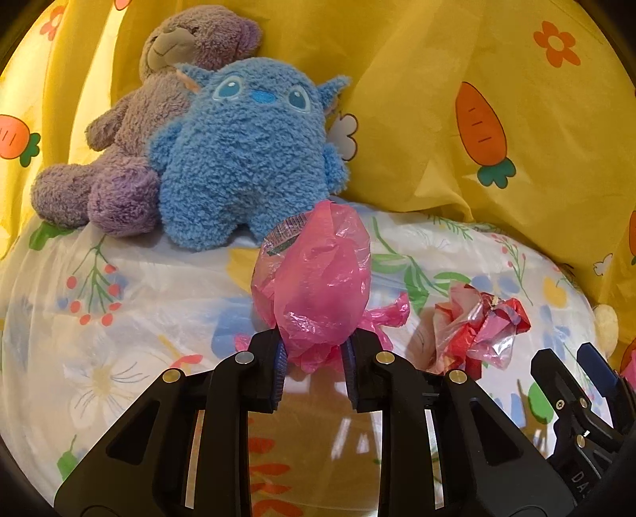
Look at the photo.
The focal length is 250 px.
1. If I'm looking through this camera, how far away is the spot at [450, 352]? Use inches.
About 5.0 in from the camera.
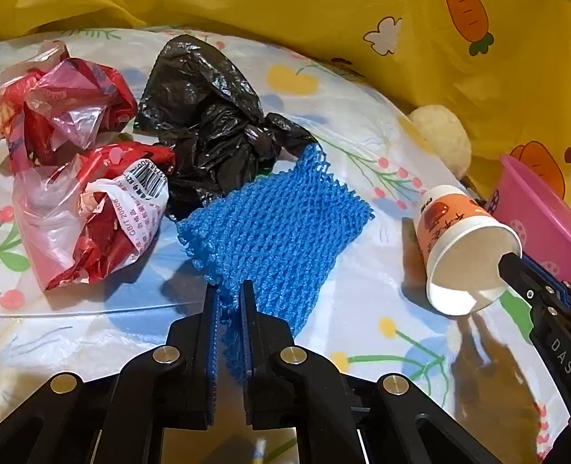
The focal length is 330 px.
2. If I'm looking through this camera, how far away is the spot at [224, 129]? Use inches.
About 7.9 in from the camera.
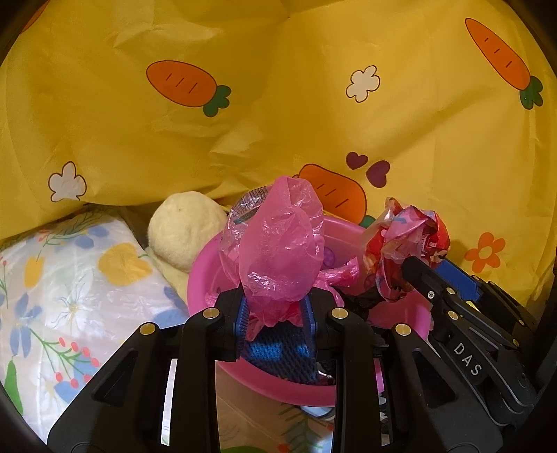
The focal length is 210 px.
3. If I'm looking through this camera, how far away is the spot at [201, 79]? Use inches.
About 11.7 in from the camera.
